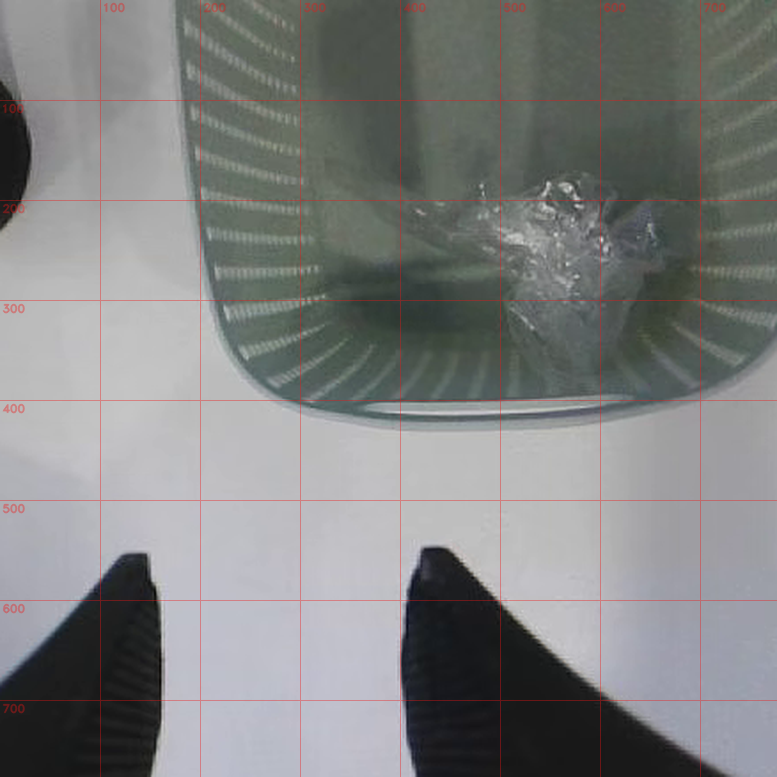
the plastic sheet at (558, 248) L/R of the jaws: right
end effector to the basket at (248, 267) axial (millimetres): 158
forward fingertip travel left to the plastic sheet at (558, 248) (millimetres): 144
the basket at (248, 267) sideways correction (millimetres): 6 left
